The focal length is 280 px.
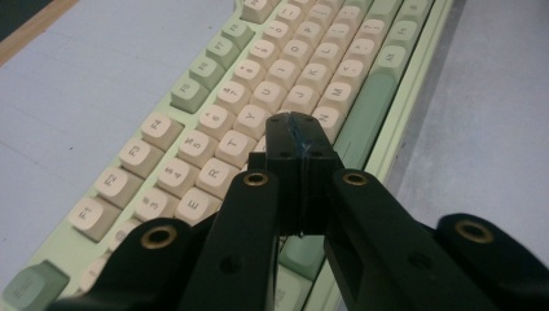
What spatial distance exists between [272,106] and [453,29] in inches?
6.02

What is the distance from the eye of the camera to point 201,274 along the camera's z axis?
47 mm

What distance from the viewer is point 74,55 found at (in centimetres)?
28.1

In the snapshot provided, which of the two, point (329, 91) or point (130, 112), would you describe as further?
point (130, 112)

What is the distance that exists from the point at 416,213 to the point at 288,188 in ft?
0.316

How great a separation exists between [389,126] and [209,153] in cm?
9.7

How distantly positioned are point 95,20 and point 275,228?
13.99 inches

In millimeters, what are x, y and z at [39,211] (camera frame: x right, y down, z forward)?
(-162, 39, 192)

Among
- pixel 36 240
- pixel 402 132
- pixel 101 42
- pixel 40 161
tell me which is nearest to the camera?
pixel 402 132

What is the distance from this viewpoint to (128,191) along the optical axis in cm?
14.6

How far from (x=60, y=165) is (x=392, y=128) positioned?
9.20 inches

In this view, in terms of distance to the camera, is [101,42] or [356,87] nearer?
[356,87]

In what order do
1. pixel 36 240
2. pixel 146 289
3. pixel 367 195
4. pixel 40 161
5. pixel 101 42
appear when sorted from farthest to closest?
pixel 101 42 → pixel 40 161 → pixel 36 240 → pixel 367 195 → pixel 146 289

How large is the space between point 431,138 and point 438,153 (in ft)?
0.035

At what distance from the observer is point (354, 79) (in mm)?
160

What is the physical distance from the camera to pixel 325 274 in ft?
0.392

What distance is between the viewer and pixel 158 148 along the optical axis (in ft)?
0.517

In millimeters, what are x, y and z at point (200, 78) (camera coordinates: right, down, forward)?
(-45, -47, 173)

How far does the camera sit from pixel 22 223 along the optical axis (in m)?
0.190

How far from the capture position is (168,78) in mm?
236

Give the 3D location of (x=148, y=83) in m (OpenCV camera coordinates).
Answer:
(-0.106, -0.061, 0.237)

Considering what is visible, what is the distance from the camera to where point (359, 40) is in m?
0.173

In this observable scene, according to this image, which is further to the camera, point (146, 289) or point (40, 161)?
point (40, 161)
